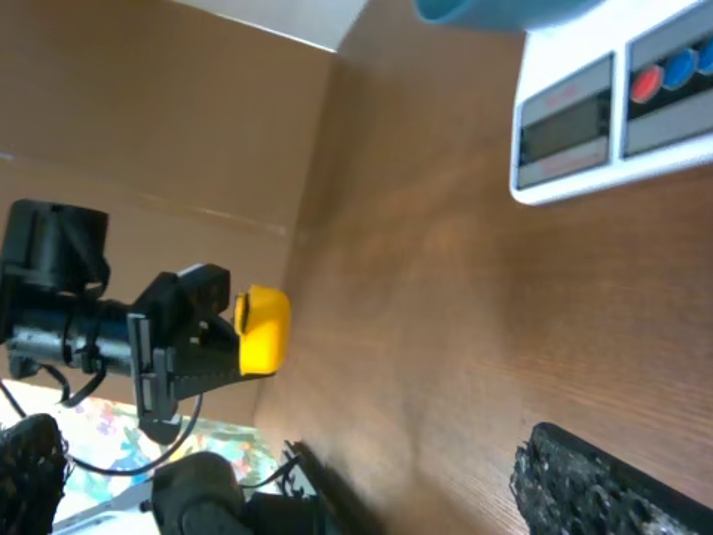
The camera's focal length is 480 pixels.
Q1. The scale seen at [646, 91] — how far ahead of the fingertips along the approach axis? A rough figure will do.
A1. 15 cm.

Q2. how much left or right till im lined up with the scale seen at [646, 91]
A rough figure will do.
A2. 15 cm right.

